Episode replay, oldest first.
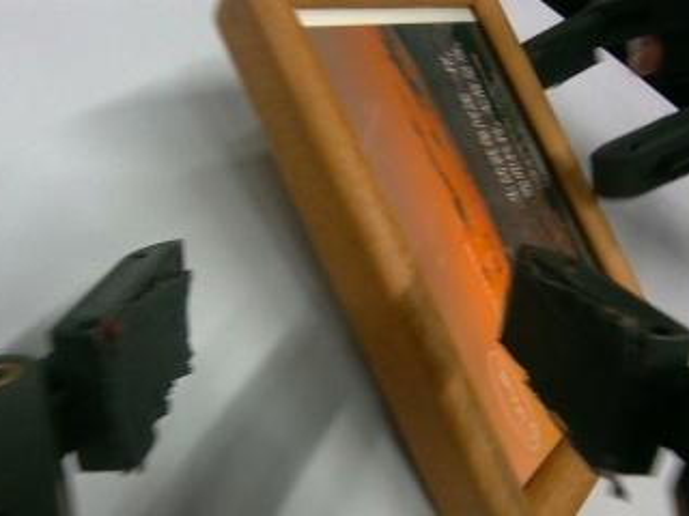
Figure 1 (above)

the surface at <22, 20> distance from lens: 6.0 inches
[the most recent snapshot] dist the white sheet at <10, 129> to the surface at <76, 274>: 2.0 inches
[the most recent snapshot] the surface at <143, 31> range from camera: 6.9 inches
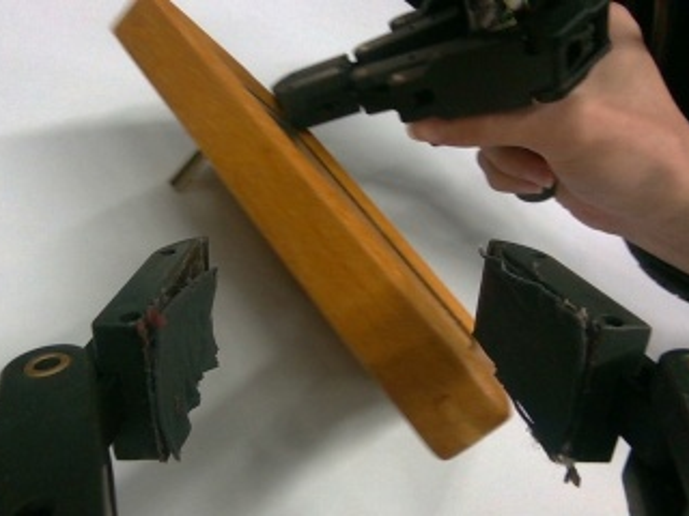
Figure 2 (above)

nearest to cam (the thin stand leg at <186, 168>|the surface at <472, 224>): the thin stand leg at <186, 168>
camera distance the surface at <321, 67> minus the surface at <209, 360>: 4.6 inches
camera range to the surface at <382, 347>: 5.2 inches
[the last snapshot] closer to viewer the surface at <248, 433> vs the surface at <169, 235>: the surface at <248, 433>
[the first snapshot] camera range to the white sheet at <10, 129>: 5.1 inches
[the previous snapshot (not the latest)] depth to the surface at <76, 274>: 4.6 inches
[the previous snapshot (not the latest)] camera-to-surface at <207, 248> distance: 5.5 inches
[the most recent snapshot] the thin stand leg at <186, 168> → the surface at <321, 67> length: 3.1 inches
